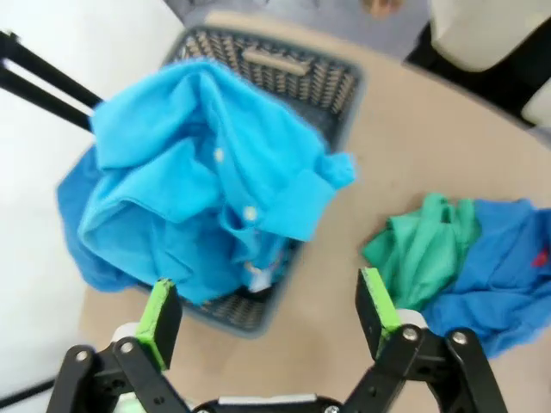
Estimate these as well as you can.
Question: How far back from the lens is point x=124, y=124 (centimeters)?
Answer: 22.9

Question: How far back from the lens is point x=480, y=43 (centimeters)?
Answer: 37.7

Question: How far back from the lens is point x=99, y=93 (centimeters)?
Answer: 68.7

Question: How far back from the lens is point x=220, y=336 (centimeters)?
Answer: 40.7

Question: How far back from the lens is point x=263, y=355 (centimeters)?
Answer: 39.7

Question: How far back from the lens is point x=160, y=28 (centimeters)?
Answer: 101.2

